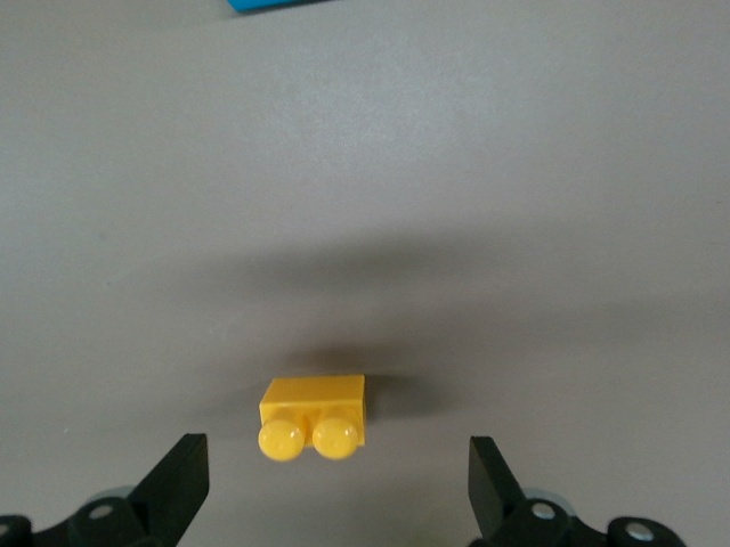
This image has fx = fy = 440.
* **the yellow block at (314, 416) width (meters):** 0.062
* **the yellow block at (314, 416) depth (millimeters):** 261
